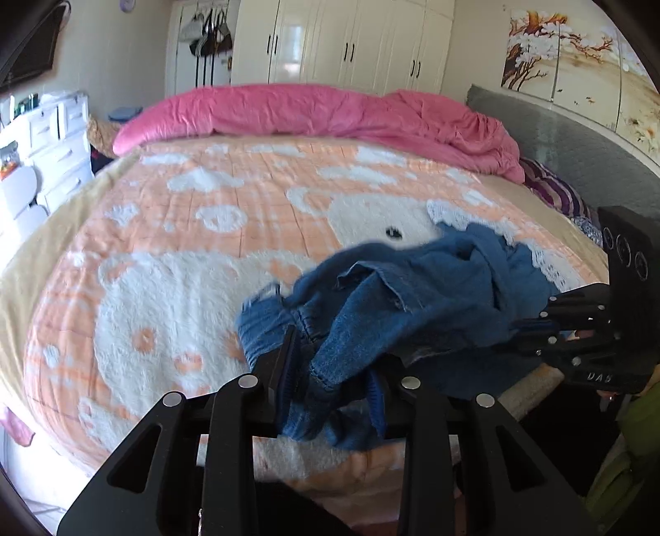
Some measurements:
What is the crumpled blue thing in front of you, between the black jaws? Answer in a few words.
A denim garment
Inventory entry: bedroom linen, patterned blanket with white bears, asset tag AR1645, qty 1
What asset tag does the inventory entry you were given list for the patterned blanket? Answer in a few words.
AR1645
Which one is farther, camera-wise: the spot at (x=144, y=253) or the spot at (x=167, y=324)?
spot at (x=144, y=253)
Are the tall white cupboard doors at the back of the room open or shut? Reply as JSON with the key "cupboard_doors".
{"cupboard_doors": "shut"}
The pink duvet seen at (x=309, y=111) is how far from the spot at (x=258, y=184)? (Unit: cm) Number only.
54.6
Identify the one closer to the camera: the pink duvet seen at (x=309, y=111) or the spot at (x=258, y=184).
spot at (x=258, y=184)
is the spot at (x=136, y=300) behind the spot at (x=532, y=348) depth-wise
yes
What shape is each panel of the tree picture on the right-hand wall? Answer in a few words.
Rectangular
